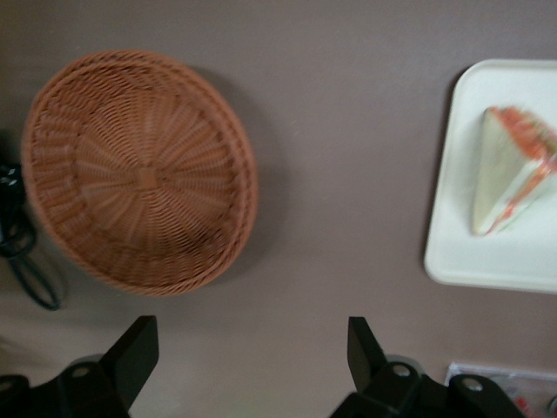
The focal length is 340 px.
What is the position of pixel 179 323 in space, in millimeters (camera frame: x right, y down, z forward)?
(-154, 168, 513)

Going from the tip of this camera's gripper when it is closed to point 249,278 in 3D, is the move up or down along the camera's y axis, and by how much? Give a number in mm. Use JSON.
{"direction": "down", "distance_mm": 39}

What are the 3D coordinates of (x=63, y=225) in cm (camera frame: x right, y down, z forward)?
(-28.5, 1.6, 44.1)

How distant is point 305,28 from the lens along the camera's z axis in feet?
1.254

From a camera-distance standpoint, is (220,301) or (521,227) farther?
(220,301)

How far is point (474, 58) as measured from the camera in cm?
37.2

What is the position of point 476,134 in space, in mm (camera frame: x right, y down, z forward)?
(229, -93, 393)

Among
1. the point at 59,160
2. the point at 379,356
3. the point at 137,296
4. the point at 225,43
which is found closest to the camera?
the point at 379,356

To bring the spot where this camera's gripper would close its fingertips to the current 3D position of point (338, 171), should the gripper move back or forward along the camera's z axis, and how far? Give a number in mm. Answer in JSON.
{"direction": "forward", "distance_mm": 260}

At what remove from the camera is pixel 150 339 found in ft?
0.469

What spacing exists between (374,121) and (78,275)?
1.569 feet

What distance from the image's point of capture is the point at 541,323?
17.65 inches

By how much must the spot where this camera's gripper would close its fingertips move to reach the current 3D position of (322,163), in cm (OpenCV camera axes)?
(6.4, -11.5, 25.9)

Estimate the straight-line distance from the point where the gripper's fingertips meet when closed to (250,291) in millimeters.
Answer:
328

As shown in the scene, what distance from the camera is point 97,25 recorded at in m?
0.406

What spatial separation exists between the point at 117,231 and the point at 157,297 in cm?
11.6

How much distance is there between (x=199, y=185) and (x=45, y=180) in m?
0.194

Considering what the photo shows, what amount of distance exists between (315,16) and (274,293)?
1.165 feet

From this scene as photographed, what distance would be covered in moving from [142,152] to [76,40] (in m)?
0.157

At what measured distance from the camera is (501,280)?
436 millimetres

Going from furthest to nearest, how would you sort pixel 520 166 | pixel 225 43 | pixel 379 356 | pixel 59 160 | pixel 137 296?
pixel 137 296
pixel 59 160
pixel 225 43
pixel 520 166
pixel 379 356

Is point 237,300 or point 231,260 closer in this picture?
point 231,260

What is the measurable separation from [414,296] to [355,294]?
0.079m

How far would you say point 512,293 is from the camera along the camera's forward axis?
1.450 ft

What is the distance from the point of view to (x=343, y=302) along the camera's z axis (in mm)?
473

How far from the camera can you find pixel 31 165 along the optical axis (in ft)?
1.341
